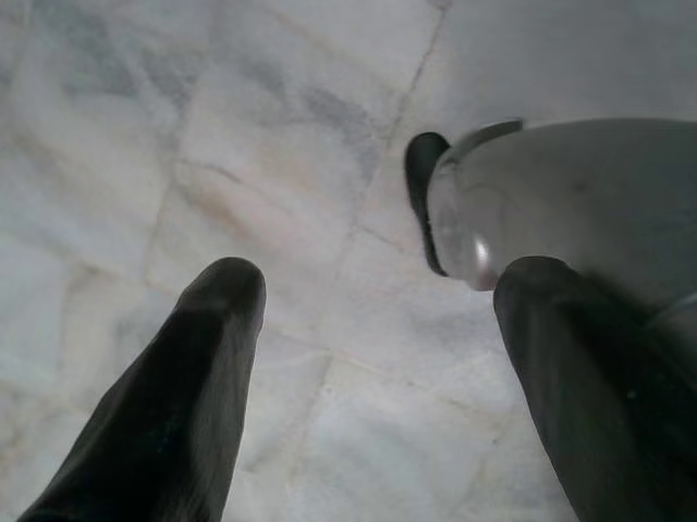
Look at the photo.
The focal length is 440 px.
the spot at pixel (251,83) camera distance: 56 centimetres.
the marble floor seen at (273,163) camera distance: 58 centimetres.
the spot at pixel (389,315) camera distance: 62 centimetres.
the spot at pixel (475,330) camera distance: 62 centimetres.
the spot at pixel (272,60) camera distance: 55 centimetres.
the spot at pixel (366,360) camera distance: 64 centimetres.
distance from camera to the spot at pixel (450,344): 63 centimetres.
